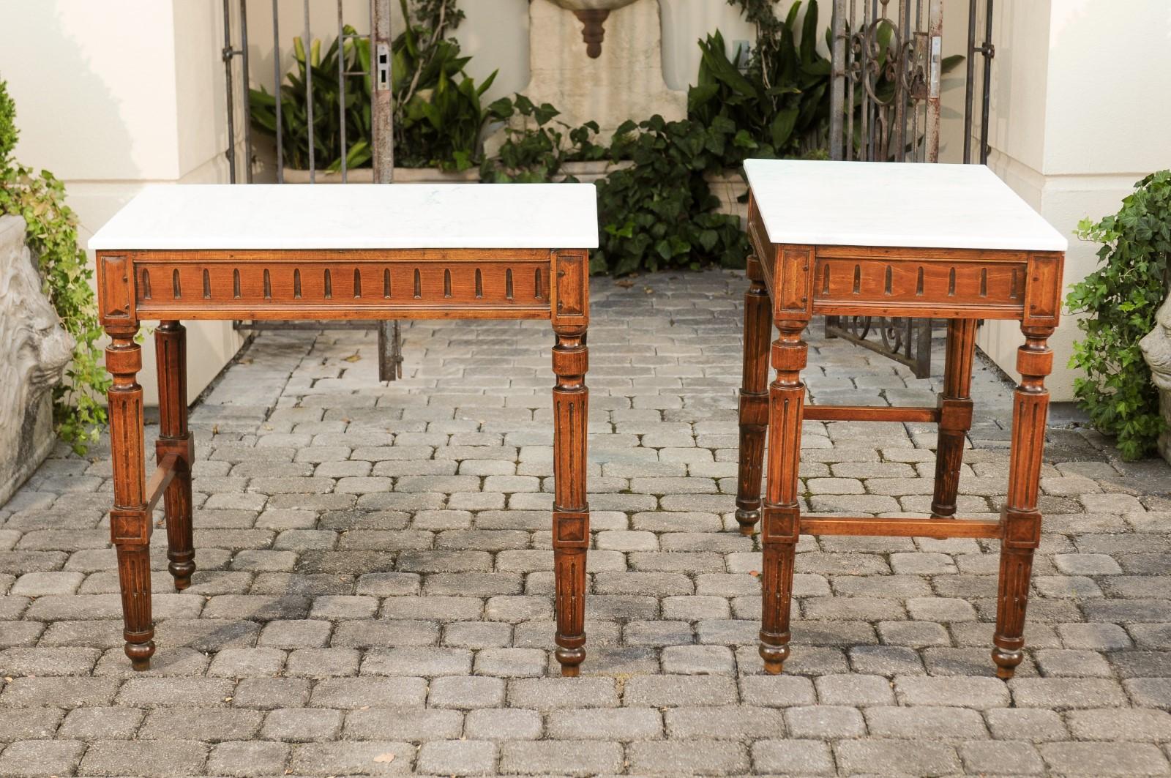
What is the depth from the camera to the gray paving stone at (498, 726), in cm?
351.0
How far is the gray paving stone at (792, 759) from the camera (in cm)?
336.5
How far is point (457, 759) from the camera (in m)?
3.363
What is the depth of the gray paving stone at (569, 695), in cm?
366.2
